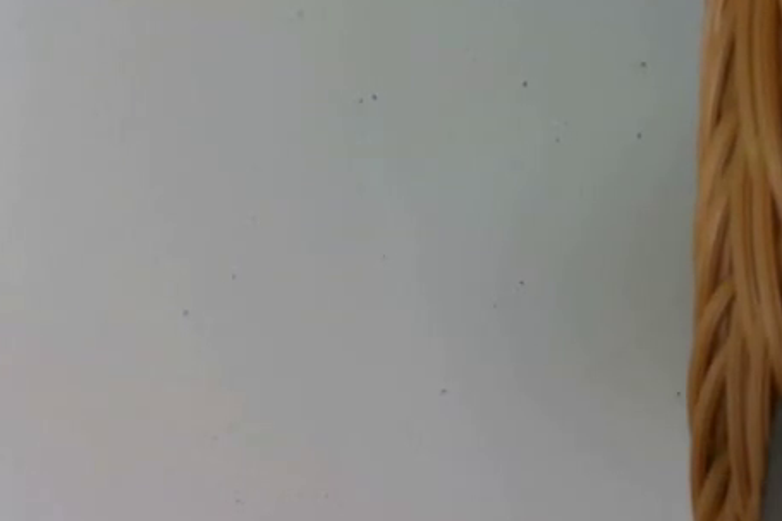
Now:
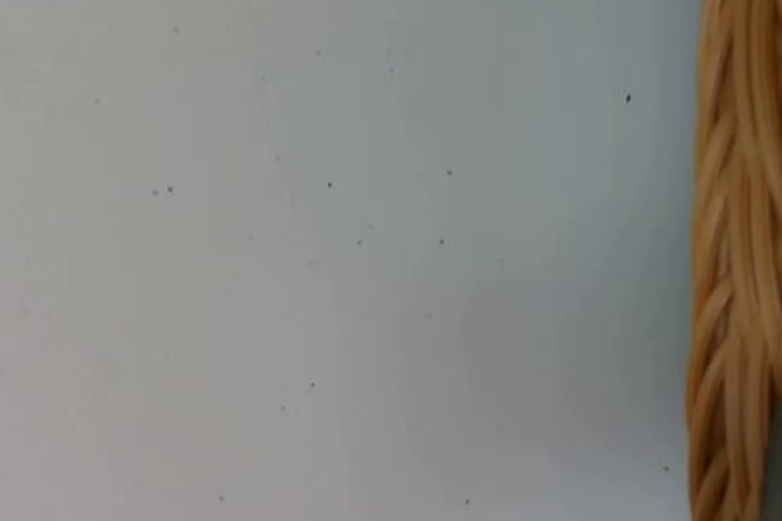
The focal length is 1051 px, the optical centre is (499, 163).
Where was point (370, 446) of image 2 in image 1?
[585, 342]
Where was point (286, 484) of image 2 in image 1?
[507, 379]
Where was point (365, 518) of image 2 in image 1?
[585, 411]
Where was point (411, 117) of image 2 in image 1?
[603, 12]
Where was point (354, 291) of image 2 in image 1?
[559, 191]
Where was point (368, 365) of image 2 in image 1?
[577, 263]
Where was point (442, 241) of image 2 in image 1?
[642, 137]
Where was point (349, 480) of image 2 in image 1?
[567, 375]
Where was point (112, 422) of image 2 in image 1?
[343, 323]
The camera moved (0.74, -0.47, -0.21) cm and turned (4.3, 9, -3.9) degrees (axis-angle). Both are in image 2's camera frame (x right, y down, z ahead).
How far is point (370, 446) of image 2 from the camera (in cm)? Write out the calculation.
Same point in image 1: (585, 342)
Lens distortion: small
Without the rotation = (585, 342) rotated by (-4.3, -9, 3.9) degrees = (404, 424)
Shift in x = 404 - 370 = 34 px
Pixels from centre = 404 - 499 = -95 px
Depth = (focal length * move right - pixels from centre * move ahead) / shift = (1051 * 0.74 - (-95) * (-0.21)) / 34 = (777.74 - 19.95) / 34 = 757.79 / 34 = 22.3 cm
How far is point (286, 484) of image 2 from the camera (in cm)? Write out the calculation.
Same point in image 1: (507, 379)
Lens distortion: small
Without the rotation = (507, 379) rotated by (-4.3, -9, 3.9) degrees = (321, 460)
Shift in x = 321 - 286 = 35 px
Pixels from centre = 321 - 499 = -178 px
Depth = (focal length * move right - pixels from centre * move ahead) / shift = (1051 * 0.74 - (-178) * (-0.21)) / 35 = (777.74 - 37.38) / 35 = 740.36 / 35 = 21.2 cm
